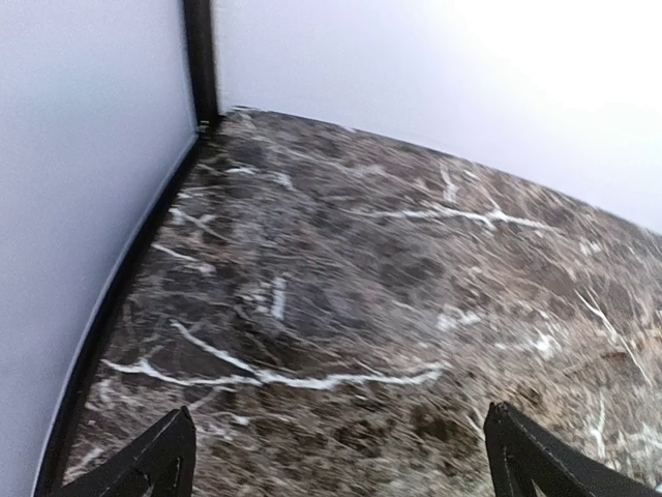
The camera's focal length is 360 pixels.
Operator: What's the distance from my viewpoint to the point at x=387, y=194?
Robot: It's roughly 15.1 inches from the lens.
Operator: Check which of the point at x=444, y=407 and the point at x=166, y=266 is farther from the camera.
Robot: The point at x=166, y=266, I'd say.
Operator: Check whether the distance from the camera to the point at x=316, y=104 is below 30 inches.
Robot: Yes
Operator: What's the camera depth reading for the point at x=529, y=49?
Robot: 11.9 inches, roughly.
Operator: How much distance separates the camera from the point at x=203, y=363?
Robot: Depth: 10.2 inches.
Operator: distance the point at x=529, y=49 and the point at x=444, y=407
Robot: ~14.7 inches
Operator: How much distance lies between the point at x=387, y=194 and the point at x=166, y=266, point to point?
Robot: It comes to 9.5 inches.
